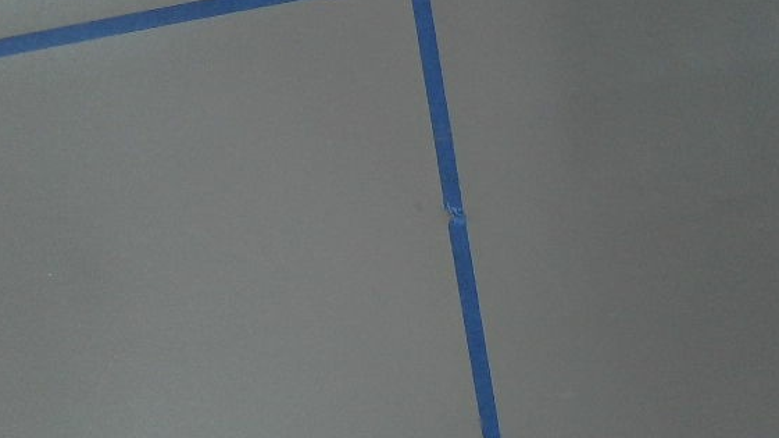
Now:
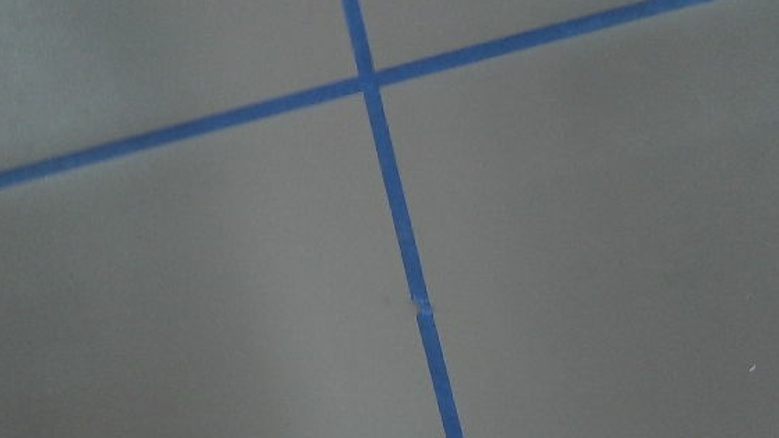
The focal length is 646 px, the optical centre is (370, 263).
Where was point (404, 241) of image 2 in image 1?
[441, 144]
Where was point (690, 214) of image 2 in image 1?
[744, 136]
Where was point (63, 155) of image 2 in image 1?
[76, 24]
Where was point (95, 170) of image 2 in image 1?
[110, 43]
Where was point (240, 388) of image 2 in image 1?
[256, 289]
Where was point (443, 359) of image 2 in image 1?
[472, 272]
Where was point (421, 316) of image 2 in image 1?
[453, 224]
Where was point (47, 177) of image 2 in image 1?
[58, 47]
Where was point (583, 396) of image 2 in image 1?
[615, 319]
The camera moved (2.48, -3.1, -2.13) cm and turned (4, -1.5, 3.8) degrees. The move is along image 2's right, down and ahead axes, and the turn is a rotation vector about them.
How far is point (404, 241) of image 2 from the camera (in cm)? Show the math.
Same point in image 1: (441, 144)
Lens distortion: small
With the camera's turn undone = (441, 144) rotated by (-4, 1.5, -3.8) degrees = (451, 185)
Parallax in y = 185 - 241 = -56 px
Pixels from centre = 185 - 263 = -78 px
Depth = (focal length * move down - pixels from centre * move ahead) / parallax = (646 * (-3.1) - (-78) * (-2.13)) / (-56) = (-2002.6 - 166.14) / (-56) = -2168.74 / (-56) = 38.7 cm
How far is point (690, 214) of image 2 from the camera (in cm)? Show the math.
Same point in image 1: (744, 136)
Lens distortion: small
With the camera's turn undone = (744, 136) rotated by (-4, 1.5, -3.8) degrees = (754, 156)
Parallax in x = 754 - 690 = 64 px
Pixels from centre = 754 - 370 = 384 px
Depth = (focal length * move right - pixels from centre * move ahead) / parallax = (646 * 2.48 - 384 * (-2.13)) / 64 = (1602.08 - (-817.92)) / 64 = 2420 / 64 = 37.8 cm
